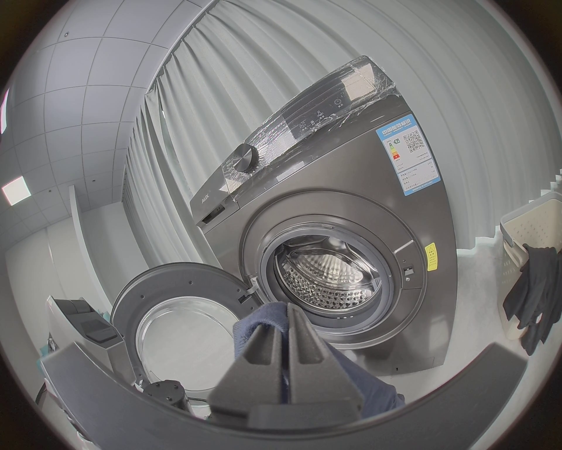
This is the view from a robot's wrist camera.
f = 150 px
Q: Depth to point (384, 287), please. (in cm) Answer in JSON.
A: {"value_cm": 25.5}
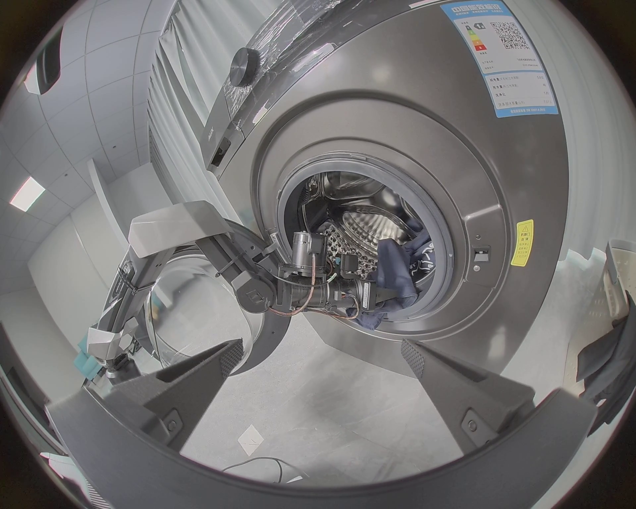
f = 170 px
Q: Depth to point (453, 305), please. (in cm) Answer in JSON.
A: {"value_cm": 21.2}
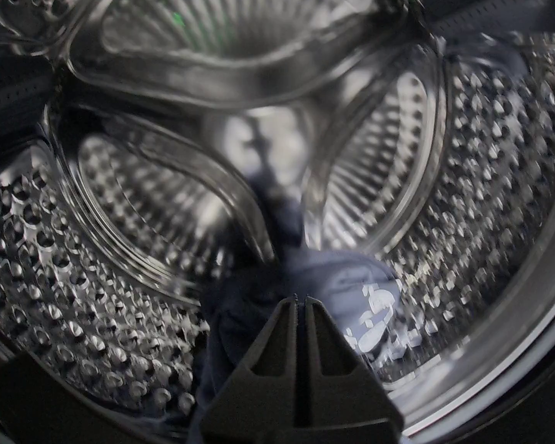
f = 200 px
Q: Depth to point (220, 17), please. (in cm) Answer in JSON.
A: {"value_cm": 11.8}
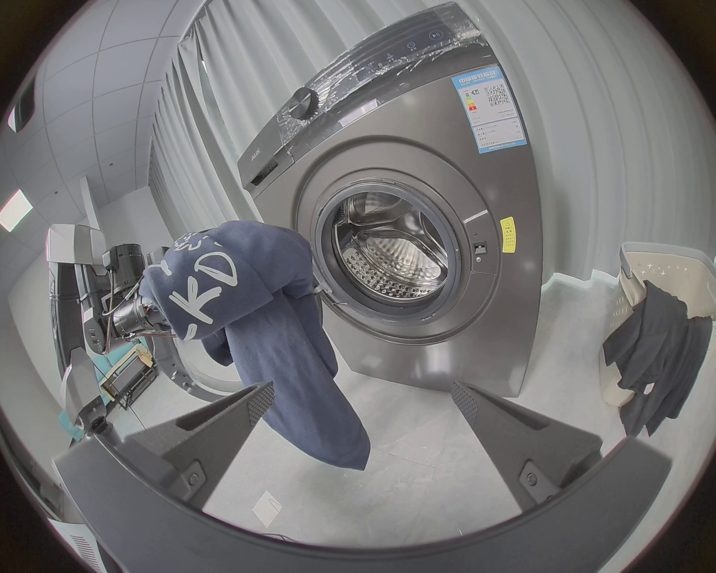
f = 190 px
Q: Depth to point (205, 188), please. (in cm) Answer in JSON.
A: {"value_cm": 124.1}
